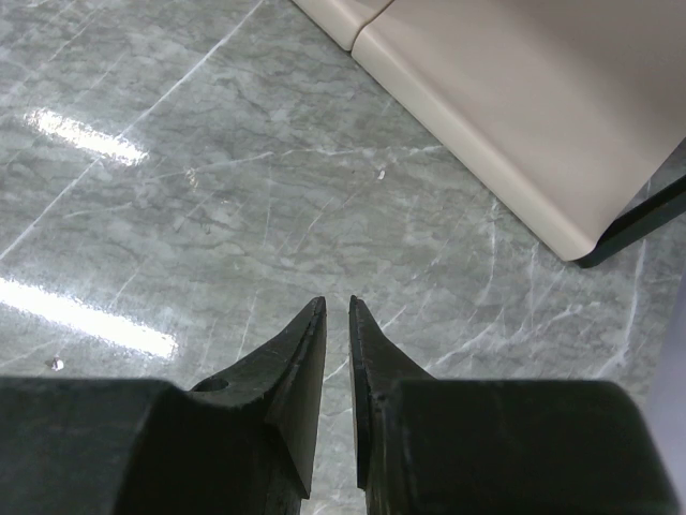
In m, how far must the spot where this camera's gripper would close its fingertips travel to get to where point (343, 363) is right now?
0.17

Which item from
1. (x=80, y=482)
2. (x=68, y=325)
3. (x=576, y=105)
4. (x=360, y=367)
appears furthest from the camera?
(x=576, y=105)

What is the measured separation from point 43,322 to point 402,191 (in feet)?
0.89

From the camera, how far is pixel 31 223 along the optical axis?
0.29 metres

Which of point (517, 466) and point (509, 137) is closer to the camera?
point (517, 466)

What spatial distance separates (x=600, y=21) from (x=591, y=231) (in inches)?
6.39

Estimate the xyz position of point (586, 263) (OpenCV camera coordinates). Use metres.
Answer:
(0.175, 0.006, 0.311)

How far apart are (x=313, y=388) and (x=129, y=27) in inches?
12.41

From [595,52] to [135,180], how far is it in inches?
13.96

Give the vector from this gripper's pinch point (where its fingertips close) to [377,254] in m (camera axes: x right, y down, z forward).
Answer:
(0.025, -0.019, 0.165)

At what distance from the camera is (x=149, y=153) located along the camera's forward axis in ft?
0.99

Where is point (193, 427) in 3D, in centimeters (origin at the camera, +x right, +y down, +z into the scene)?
(-1.6, 1.8, 4.3)

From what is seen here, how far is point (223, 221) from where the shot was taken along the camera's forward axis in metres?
0.30

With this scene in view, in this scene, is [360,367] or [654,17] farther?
[654,17]

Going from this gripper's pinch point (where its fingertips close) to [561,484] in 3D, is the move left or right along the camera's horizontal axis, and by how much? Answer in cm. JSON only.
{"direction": "right", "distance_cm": 2.0}

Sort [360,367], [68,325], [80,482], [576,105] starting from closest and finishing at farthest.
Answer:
[80,482] < [360,367] < [68,325] < [576,105]

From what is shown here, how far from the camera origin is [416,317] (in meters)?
0.32

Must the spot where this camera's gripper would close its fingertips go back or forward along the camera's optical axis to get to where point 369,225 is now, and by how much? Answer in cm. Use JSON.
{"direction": "forward", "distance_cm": 16.6}

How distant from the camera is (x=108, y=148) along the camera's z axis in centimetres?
29.9

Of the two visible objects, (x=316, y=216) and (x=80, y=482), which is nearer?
(x=80, y=482)

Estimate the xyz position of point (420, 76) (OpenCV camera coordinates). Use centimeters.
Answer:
(5.0, -12.7, 29.9)

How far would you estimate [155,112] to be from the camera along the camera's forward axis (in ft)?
1.00

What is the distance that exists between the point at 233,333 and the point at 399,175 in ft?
0.55

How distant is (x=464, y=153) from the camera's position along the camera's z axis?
312mm

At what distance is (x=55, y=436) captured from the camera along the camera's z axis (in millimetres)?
31

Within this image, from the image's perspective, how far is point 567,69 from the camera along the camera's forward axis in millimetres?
313

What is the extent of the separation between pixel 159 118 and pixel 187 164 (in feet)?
0.13
